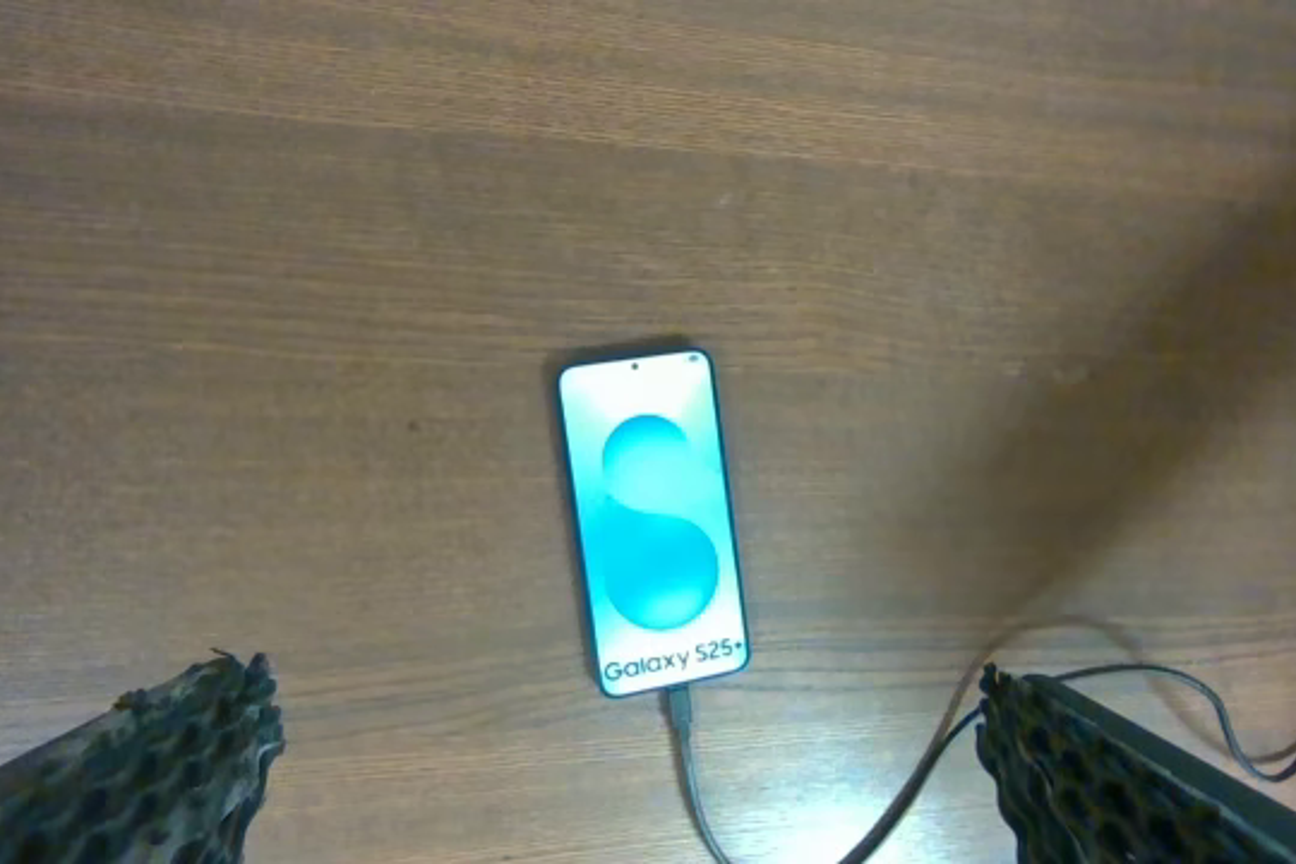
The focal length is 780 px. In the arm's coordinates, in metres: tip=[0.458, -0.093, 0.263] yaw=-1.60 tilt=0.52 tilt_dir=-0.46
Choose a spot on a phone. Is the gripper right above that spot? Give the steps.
Phone: pixel (634, 399)
Spot straight below the gripper: (503, 515)
Gap right in the image ≈ 0.059 m
Gap up in the image ≈ 0.054 m
Image right, in the arm's axes = (cos(yaw), sin(yaw)) = (cos(-1.60), sin(-1.60)) = (-0.029, -1.000)
Image up, in the arm's axes = (-sin(yaw), cos(yaw)) = (1.000, -0.029)
Move = gap right * image right + gap up * image up = 0.059 * (-0.029, -1.000) + 0.054 * (1.000, -0.029) = (0.052, -0.061) m
New position = tip + move = (0.458, -0.093) + (0.052, -0.061) = (0.510, -0.154) m
Distance to move = sqrt(0.052^2 + (-0.061)^2) = 0.080 m
Lined up (within 0.02 m)? 0.080 >= 0.02, so no
